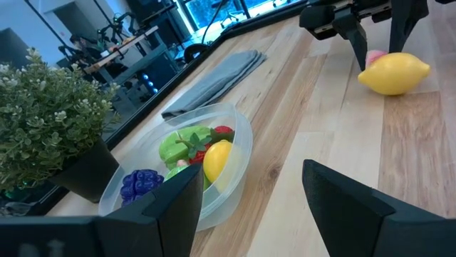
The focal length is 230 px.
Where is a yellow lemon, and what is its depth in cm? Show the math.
Location: (397, 71)
Endpoints: (380, 57), (408, 90)
Apparent size = √((408 − 380)² + (90 − 57)²) = 43 px
Real size ≈ 4.6 cm
Distance from the camera = focal length × real size / apparent size = 230 × 4.6 / 43 = 24.6 cm
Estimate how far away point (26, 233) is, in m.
0.036
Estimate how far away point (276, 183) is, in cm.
23.8
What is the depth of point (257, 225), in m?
0.211
